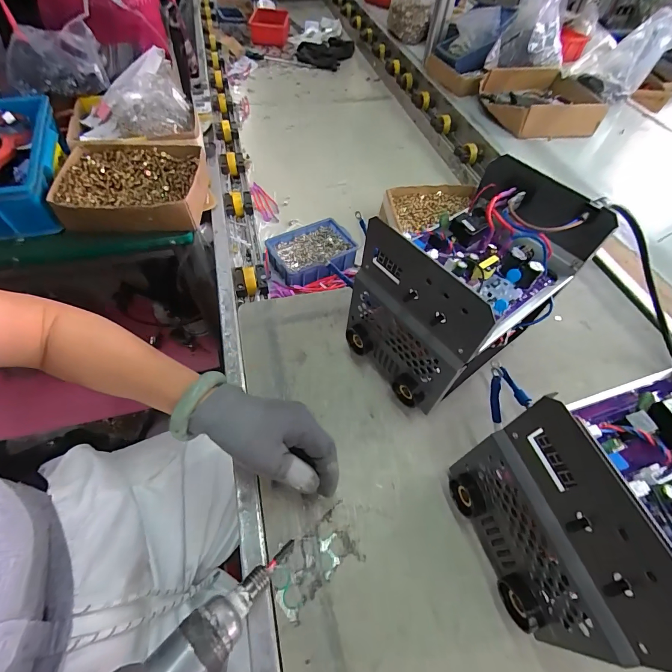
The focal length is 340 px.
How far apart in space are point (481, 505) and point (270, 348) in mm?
300

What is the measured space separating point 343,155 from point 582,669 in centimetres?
98.7

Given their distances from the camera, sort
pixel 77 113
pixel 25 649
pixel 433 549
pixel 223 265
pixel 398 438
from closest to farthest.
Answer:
1. pixel 25 649
2. pixel 433 549
3. pixel 398 438
4. pixel 223 265
5. pixel 77 113

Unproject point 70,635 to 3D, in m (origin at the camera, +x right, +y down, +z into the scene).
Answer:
(-0.218, 0.245, 0.280)

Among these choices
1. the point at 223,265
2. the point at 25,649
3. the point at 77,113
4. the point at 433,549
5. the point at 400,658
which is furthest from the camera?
the point at 77,113

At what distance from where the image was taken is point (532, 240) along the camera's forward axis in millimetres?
352

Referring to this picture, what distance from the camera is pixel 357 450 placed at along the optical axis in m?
0.387

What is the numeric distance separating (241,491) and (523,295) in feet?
1.145

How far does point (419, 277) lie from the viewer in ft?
1.019

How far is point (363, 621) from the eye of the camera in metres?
0.307

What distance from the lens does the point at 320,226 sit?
25.62 inches

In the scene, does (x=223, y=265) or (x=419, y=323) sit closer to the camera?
(x=419, y=323)

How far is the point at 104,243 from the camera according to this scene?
1.897ft

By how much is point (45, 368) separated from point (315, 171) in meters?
0.718

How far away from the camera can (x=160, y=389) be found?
325mm

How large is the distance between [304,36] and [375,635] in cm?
176.6

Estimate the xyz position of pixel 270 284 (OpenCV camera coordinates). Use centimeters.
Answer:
(-11.4, -8.9, 60.0)

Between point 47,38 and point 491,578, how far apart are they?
3.796 ft

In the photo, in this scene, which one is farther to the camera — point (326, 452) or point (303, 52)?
point (303, 52)

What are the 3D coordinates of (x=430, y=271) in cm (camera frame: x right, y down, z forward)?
(8.0, -5.4, 29.3)

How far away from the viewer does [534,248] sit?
358 millimetres

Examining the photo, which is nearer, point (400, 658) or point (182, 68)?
point (400, 658)

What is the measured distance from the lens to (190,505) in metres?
0.445
